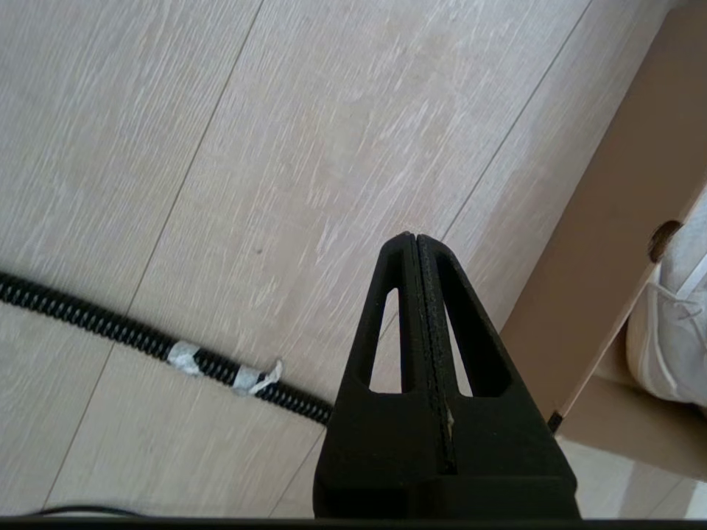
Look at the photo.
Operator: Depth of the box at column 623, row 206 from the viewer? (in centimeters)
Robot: Looks like 32 centimeters.
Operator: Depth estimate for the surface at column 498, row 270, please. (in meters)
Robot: Estimated at 0.41 meters.
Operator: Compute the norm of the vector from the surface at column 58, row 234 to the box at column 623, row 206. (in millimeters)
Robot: approx 415 millimeters
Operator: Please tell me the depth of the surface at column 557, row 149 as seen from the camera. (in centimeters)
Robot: Looks like 38 centimeters.
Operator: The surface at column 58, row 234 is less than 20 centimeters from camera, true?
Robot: No.
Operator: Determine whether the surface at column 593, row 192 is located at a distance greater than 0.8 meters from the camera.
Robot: No.
